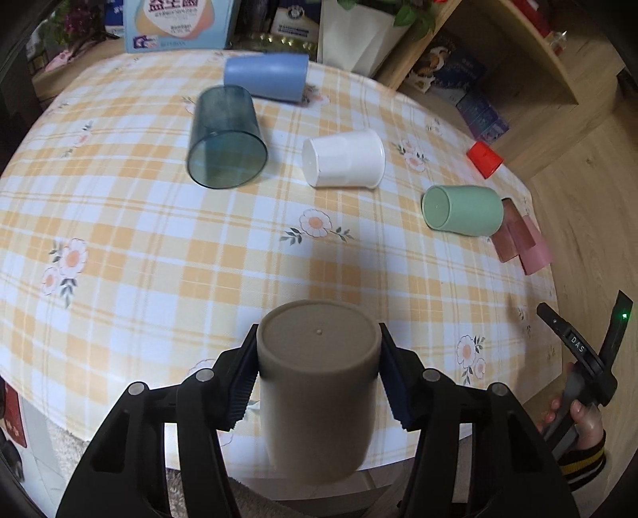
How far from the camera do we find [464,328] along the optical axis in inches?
9.94

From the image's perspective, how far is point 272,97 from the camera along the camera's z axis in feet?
0.880

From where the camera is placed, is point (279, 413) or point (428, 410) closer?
point (428, 410)

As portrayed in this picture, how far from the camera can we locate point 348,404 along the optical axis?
0.271 feet

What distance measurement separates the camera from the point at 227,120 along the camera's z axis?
16.1 cm

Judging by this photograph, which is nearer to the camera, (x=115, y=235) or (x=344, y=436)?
(x=344, y=436)

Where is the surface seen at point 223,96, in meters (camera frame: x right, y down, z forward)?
(-0.087, -0.157, 0.177)

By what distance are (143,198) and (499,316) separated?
0.467 metres

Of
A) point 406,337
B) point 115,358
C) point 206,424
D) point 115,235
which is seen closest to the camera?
point 206,424

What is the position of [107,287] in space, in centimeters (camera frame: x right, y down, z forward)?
(-17.5, 1.9, 14.8)

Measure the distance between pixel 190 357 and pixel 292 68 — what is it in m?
0.323

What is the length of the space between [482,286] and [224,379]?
343mm

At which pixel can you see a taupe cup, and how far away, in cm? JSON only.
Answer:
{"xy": [317, 382], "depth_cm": 8.0}

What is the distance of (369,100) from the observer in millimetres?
356

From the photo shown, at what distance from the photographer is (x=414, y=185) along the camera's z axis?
306 millimetres

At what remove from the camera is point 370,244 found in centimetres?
24.4

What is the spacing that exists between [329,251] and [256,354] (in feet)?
0.471

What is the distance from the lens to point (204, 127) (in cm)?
15.8
